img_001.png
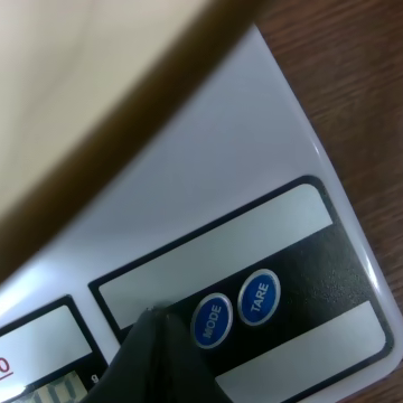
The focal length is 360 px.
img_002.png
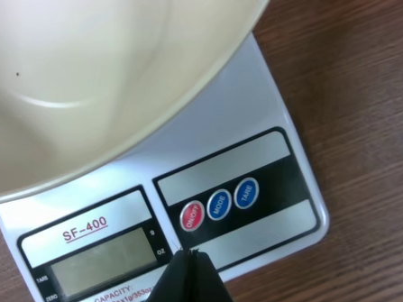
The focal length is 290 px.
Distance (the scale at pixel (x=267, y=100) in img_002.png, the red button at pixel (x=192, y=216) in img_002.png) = 2.6 inches
